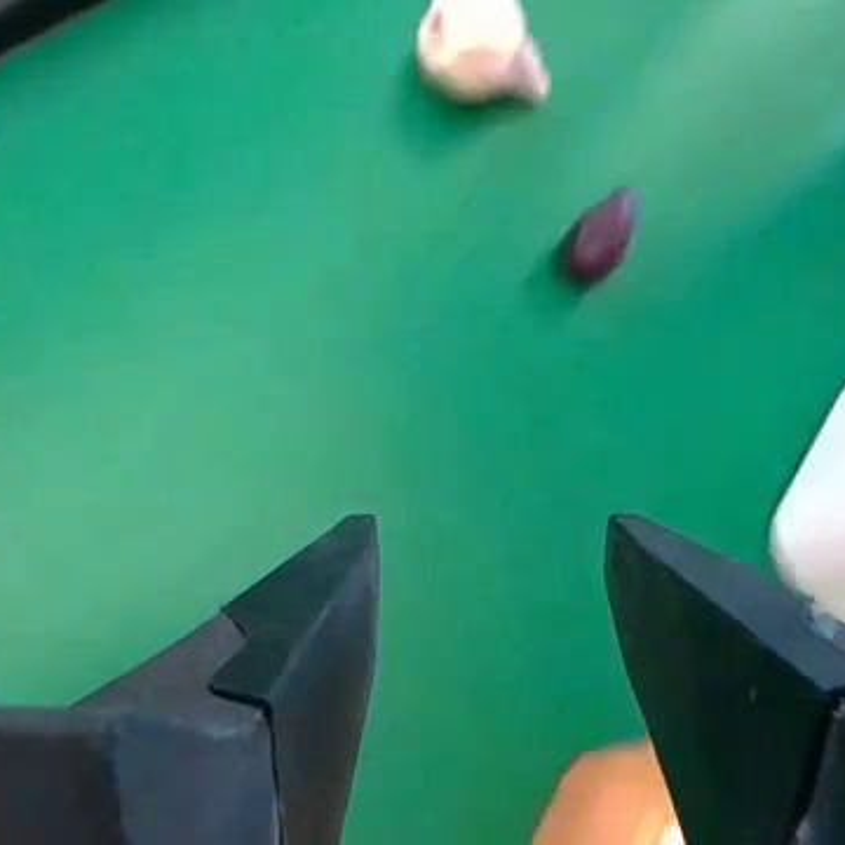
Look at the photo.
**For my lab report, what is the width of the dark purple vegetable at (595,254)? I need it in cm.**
2.4 cm

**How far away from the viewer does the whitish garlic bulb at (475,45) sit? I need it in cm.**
29.8 cm

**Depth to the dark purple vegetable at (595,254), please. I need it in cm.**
30.2 cm

